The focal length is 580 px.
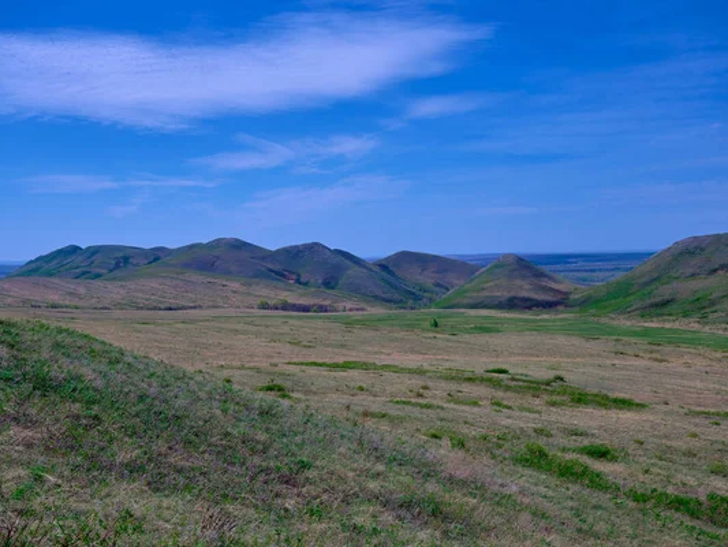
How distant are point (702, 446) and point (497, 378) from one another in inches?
727

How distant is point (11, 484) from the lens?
863 centimetres

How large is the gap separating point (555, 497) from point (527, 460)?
4.56 meters

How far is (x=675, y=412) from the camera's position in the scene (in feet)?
120

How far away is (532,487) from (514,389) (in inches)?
945

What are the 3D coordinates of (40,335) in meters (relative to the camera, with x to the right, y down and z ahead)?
(-10.74, 2.07, 19.06)

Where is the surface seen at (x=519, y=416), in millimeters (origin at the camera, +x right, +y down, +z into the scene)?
(8197, 7533, 30404)

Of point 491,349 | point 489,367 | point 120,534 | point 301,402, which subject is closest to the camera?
point 120,534

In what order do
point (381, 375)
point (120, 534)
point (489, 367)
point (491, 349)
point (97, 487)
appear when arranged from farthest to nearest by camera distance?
point (491, 349), point (489, 367), point (381, 375), point (97, 487), point (120, 534)

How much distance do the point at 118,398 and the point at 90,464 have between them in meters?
4.00

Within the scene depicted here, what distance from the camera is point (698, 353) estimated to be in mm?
74628

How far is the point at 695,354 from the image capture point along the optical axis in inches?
2891

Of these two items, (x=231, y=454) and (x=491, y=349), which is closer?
(x=231, y=454)

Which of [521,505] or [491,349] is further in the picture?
[491,349]

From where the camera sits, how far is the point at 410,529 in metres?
11.2

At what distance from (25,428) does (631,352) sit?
3011 inches

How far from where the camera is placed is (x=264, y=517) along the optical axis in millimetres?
9925

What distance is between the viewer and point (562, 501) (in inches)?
651

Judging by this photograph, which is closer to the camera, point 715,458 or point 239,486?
point 239,486

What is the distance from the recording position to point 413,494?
43.6ft

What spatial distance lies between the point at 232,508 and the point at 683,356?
7542 cm

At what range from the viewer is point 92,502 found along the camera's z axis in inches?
344

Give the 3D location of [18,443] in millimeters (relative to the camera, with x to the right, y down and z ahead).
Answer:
(-6256, 3084, 10399)
